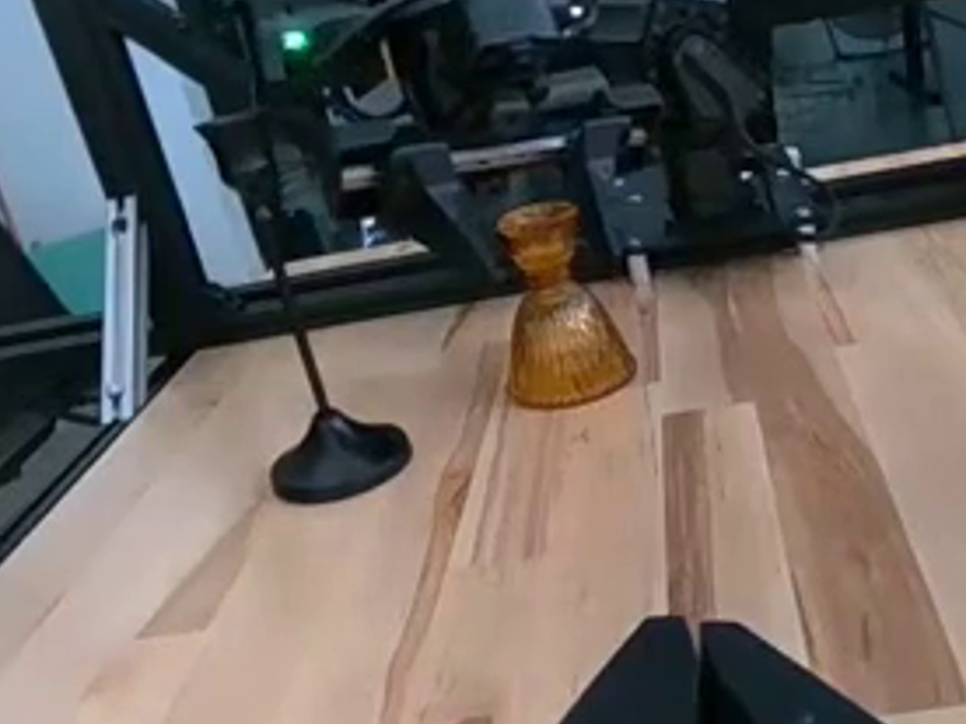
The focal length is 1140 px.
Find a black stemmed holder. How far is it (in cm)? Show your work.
Location: (274, 145)
Endpoints: (248, 112), (349, 498)
Size in the image = sqrt((349 - 248)**2 + (498 - 112)**2) = 399 px
True size ~ 18.1 cm
Distance = focal length * true size / size in the image = 1140 * 18.1 / 399 = 51.7 cm
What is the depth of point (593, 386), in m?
0.585
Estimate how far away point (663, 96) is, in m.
0.669
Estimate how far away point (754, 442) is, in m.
0.510
